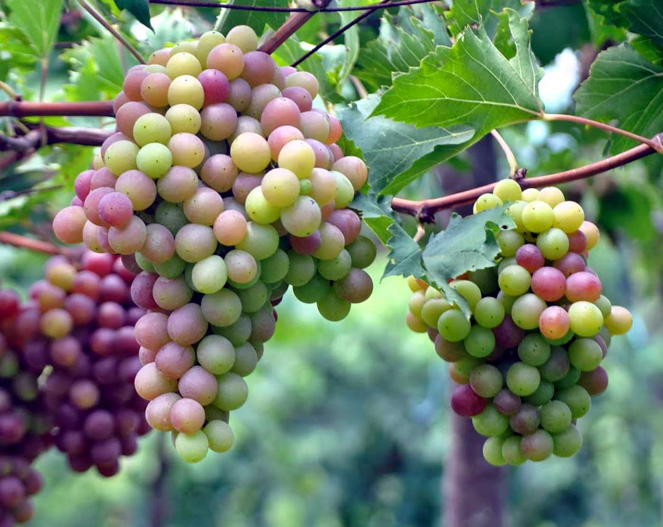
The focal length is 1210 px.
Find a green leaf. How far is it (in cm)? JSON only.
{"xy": [470, 85], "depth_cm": 62.1}
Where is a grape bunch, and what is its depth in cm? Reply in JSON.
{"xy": [218, 221], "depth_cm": 54.8}
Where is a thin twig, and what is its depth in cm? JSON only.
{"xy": [506, 152], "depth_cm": 67.7}
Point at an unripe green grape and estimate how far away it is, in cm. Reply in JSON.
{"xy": [259, 240], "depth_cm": 55.0}
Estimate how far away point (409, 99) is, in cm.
61.5
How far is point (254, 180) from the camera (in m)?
0.56
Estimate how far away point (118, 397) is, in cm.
82.2
